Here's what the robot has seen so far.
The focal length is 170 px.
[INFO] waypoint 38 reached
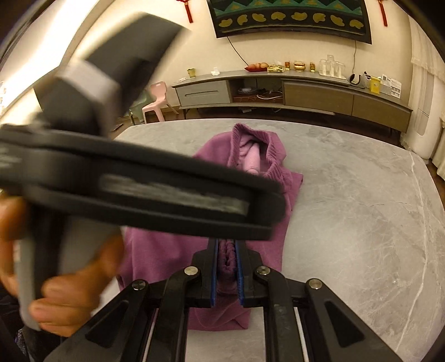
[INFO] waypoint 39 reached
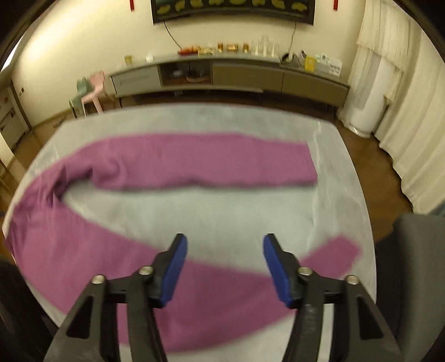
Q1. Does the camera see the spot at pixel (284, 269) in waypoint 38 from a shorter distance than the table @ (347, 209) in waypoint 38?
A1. yes

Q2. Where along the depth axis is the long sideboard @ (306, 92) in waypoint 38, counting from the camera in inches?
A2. 42.0

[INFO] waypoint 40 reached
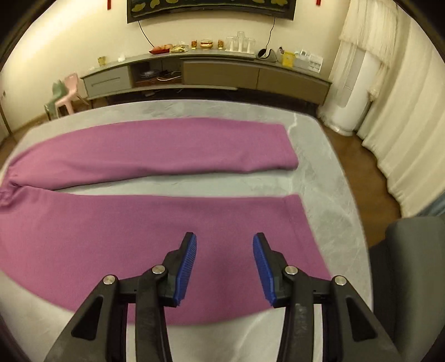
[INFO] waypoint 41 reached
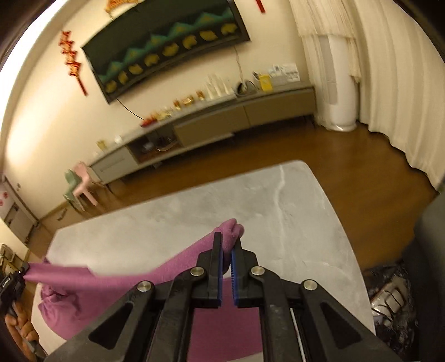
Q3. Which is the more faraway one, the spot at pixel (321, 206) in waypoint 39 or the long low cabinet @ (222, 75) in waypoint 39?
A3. long low cabinet @ (222, 75) in waypoint 39

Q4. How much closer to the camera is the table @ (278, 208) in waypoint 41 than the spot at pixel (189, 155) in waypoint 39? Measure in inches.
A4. 3.6

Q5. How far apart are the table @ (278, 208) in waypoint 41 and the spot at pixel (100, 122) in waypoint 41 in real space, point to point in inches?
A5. 77.9

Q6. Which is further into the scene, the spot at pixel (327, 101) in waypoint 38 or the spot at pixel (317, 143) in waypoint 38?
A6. spot at pixel (327, 101) in waypoint 38

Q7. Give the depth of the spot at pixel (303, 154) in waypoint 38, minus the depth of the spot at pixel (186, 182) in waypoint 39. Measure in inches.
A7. 2.0

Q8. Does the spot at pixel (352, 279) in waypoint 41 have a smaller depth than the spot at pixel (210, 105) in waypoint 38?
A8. yes

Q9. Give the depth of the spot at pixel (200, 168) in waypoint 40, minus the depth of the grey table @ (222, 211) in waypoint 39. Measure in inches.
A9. -2.1

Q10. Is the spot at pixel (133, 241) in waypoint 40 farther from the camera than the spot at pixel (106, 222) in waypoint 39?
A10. no

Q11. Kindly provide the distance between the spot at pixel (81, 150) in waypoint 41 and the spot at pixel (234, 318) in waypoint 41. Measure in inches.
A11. 94.7

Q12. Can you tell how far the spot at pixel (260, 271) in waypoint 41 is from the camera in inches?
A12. 3.1

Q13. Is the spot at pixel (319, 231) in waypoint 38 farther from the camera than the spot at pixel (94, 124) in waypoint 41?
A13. no

